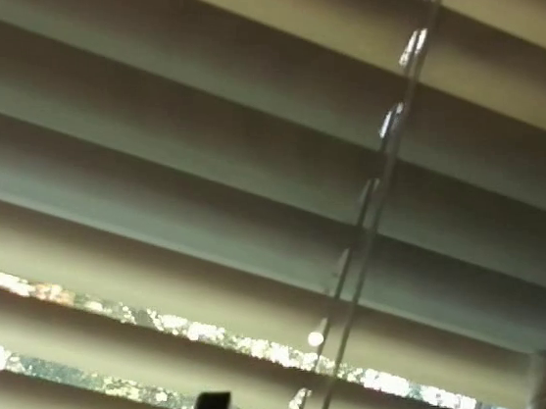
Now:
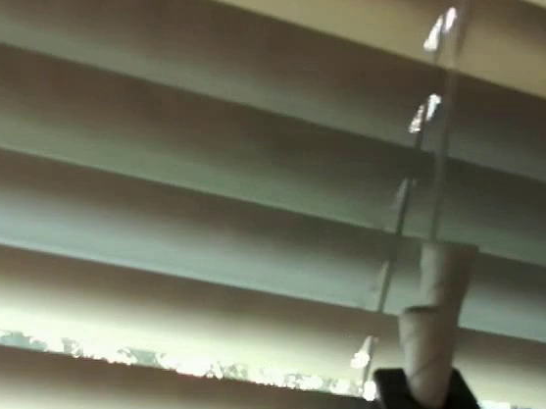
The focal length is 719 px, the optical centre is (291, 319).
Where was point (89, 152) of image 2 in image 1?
[85, 125]
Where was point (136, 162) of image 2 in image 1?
[126, 138]
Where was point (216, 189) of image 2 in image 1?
[195, 169]
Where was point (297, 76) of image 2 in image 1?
[277, 76]
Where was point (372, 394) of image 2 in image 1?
[324, 368]
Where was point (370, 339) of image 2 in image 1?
[325, 321]
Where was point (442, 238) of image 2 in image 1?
[399, 235]
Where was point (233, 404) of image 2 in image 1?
[193, 364]
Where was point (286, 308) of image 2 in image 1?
[249, 282]
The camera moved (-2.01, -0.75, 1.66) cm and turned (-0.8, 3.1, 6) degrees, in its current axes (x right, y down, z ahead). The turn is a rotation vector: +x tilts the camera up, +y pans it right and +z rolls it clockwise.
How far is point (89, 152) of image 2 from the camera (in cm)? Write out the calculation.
Same point in image 1: (85, 125)
Lens distortion: small
Without the rotation = (85, 125) rotated by (0.8, -3.1, -6) degrees = (21, 136)
Shift in x = 21 − 89 = -68 px
Pixels from centre = 21 − 291 = -270 px
Depth = (focal length × move right − pixels from centre × move ahead) ÷ shift = (719 × (-2.01) − (-270) × 1.66) ÷ (-68) = (-1445.19 − (-448.2)) ÷ (-68) = -996.99 ÷ (-68) = 14.7 cm
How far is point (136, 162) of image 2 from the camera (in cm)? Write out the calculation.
Same point in image 1: (126, 138)
Lens distortion: small
Without the rotation = (126, 138) rotated by (0.8, -3.1, -6) degrees = (65, 145)
Shift in x = 65 − 136 = -71 px
Pixels from centre = 65 − 291 = -226 px
Depth = (focal length × move right − pixels from centre × move ahead) ÷ shift = (719 × (-2.01) − (-226) × 1.66) ÷ (-71) = (-1445.19 − (-375.16)) ÷ (-71) = -1070.03 ÷ (-71) = 15.1 cm
